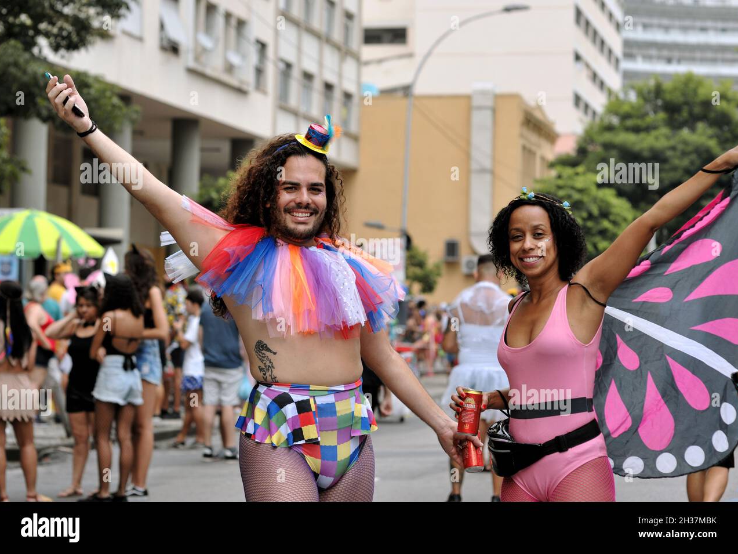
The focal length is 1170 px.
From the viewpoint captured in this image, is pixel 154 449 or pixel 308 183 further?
pixel 154 449

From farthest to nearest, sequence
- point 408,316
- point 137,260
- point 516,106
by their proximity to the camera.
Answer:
point 516,106 > point 408,316 > point 137,260

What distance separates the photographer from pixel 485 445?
1034cm

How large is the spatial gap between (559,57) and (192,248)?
6284 centimetres

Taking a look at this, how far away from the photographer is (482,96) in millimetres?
51032

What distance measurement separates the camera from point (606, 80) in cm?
7657

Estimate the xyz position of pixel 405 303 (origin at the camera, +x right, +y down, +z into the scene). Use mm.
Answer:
(796, 581, 25485)

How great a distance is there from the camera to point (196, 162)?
107ft

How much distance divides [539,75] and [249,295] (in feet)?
205

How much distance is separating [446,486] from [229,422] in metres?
3.05

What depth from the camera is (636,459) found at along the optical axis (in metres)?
4.43

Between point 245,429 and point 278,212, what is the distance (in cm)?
74

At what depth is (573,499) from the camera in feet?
12.9

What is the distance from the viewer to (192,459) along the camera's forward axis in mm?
12898

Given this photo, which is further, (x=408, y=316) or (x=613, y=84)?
(x=613, y=84)

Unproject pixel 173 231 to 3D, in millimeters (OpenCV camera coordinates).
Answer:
(-655, -154, 3922)

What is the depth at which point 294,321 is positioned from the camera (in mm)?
3852

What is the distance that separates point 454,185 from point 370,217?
4.01m

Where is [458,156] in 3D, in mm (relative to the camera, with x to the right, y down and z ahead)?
(3921, -5237, 51032)

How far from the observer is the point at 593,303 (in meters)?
4.10

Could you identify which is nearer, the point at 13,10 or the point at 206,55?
the point at 13,10

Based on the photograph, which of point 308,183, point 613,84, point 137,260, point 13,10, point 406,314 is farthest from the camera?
point 613,84

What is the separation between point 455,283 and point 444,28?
19.4m
